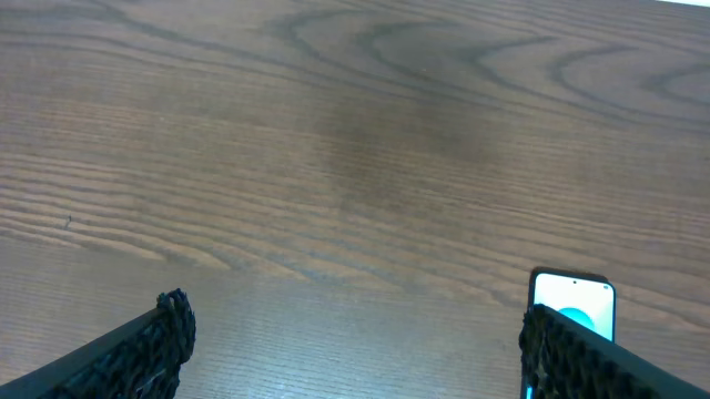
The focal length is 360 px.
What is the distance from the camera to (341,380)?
12.34 inches

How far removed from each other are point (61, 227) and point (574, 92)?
52.4cm

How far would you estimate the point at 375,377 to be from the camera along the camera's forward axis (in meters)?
0.315

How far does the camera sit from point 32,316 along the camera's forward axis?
31.8 centimetres

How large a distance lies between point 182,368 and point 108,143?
0.227 metres

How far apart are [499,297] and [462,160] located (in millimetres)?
135

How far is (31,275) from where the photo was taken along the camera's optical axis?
325 mm

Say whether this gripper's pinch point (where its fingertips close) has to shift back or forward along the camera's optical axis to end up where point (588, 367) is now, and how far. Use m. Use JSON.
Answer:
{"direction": "back", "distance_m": 0.023}

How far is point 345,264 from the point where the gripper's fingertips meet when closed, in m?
0.240

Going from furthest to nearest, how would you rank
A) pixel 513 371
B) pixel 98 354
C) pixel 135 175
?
pixel 135 175 > pixel 513 371 > pixel 98 354

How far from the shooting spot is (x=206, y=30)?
379 mm

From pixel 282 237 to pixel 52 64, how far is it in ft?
0.988

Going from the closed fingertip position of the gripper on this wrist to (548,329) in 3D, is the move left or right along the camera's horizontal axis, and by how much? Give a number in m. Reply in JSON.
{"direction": "right", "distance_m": 0.047}

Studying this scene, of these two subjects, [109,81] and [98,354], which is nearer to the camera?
[98,354]

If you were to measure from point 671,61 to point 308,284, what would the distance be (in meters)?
0.449

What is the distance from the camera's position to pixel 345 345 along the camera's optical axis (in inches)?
12.58

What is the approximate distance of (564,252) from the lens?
0.340 metres

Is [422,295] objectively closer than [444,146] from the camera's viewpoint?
Yes

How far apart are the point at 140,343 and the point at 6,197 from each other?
0.387 metres

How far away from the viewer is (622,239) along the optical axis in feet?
1.127

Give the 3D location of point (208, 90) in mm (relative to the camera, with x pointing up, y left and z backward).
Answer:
(112, 152, -365)

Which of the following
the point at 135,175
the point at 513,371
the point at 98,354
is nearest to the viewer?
the point at 98,354

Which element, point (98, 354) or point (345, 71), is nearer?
point (98, 354)

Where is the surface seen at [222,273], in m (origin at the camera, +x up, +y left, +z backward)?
(-0.067, 0.124, -0.330)

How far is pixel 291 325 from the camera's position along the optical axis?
322 mm

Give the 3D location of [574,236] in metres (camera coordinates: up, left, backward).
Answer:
(-0.035, -0.208, -0.343)

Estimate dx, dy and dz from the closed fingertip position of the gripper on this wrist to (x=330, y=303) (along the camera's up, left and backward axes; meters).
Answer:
(-0.059, 0.024, -0.231)
